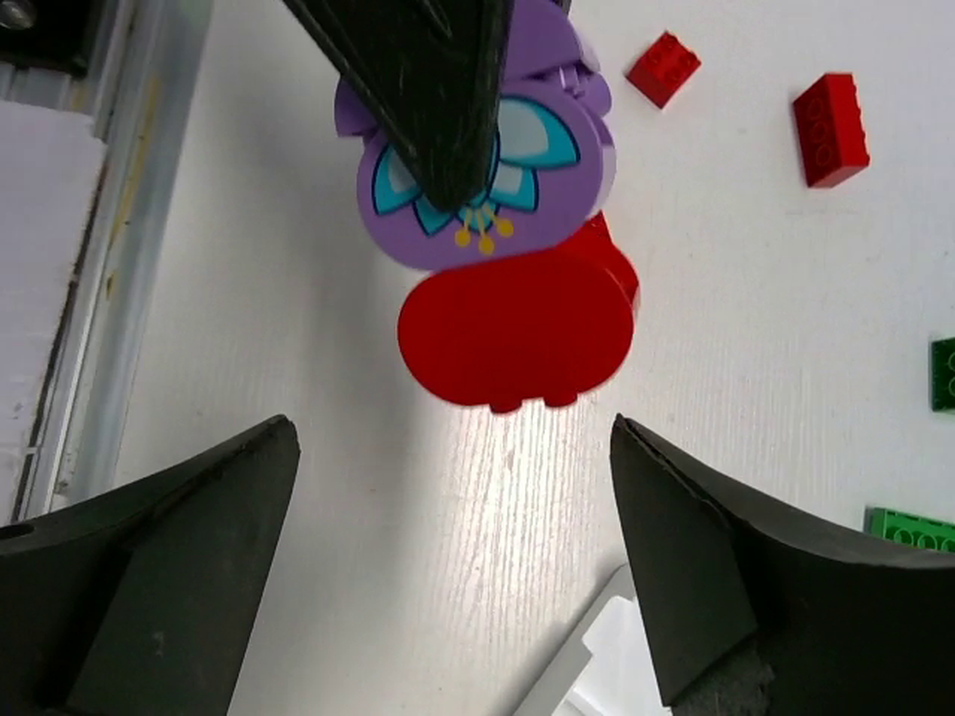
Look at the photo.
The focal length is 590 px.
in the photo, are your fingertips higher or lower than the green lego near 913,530 Higher.
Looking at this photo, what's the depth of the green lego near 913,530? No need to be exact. 35 cm.
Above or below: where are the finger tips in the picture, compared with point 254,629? Above.
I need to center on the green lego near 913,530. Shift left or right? Right.
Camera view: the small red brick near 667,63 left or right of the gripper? Right.
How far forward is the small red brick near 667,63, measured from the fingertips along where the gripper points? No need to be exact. 30 cm.
